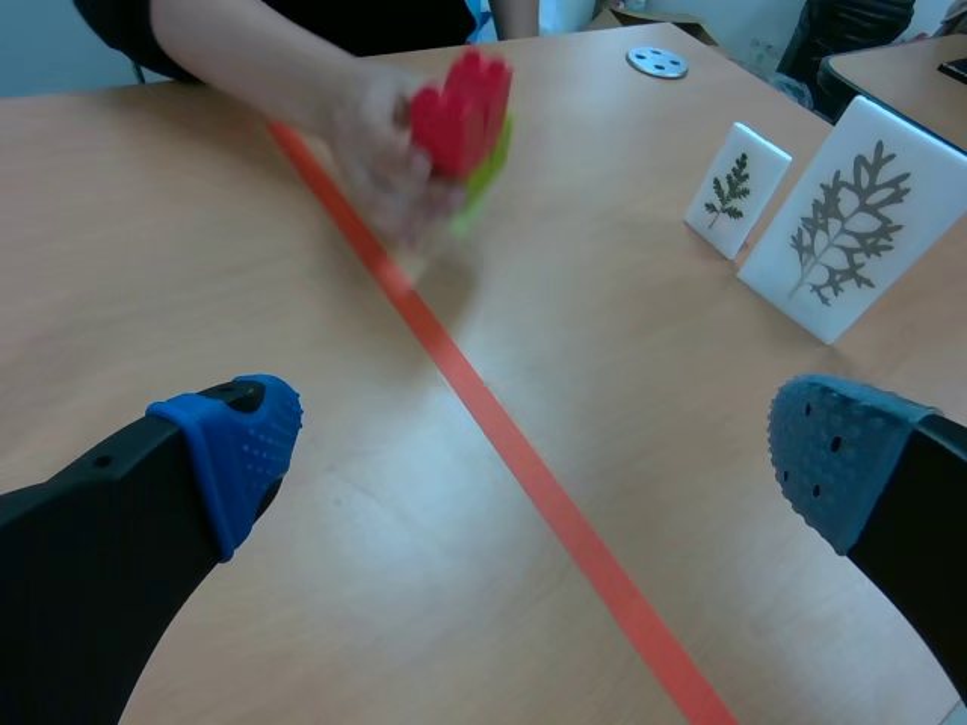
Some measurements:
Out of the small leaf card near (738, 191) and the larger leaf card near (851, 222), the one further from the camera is the small leaf card.
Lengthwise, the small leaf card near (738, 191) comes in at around 0.090 m.
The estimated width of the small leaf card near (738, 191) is 0.054 m.
